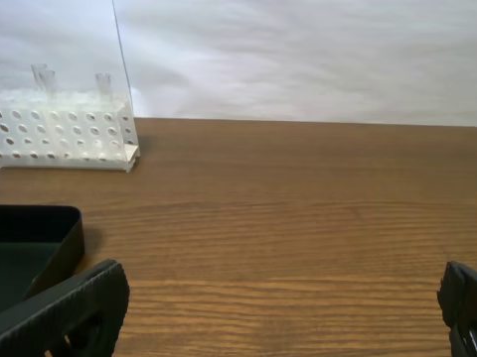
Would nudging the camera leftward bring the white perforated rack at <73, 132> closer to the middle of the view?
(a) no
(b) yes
b

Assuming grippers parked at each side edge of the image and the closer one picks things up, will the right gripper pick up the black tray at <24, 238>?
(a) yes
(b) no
b

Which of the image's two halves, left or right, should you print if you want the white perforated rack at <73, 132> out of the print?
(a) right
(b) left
a

